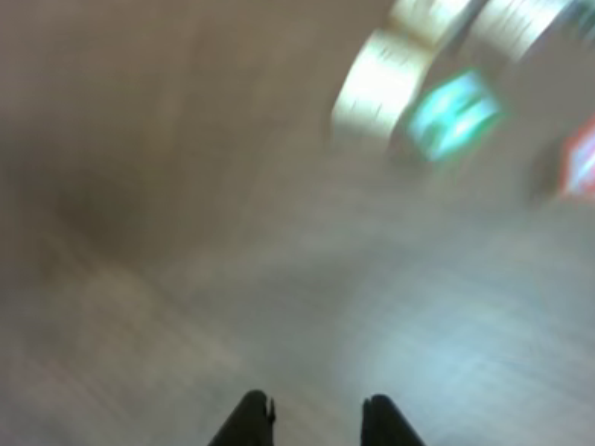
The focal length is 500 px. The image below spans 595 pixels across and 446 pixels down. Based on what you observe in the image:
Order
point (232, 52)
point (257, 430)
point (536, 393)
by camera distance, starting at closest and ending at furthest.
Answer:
point (257, 430) → point (536, 393) → point (232, 52)

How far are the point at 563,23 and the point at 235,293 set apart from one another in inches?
8.88

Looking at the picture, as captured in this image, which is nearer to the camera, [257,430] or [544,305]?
[257,430]

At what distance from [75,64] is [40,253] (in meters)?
0.103

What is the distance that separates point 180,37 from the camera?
27.3 cm

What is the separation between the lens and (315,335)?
0.744ft

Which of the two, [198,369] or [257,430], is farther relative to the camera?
[198,369]

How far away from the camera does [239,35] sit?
271 millimetres

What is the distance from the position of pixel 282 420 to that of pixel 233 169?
122 mm

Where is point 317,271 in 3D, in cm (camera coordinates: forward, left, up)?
(23.4, -1.0, -2.3)

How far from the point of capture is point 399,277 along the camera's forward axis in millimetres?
231

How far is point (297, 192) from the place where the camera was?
0.805ft

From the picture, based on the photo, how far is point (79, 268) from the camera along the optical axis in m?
0.243

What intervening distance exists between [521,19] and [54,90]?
0.782 ft

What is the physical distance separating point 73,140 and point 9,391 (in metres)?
0.124

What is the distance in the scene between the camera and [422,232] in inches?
9.28

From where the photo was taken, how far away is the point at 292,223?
0.241 meters

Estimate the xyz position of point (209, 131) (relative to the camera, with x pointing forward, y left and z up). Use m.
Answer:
(0.257, 0.044, 0.046)

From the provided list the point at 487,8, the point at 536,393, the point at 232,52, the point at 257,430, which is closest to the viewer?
the point at 257,430

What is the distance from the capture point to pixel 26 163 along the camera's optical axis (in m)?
0.259

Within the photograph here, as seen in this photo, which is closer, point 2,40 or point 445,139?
point 445,139

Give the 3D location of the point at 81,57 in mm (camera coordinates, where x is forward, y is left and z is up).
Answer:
(274, 115, 88)

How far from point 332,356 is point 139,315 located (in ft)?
0.303
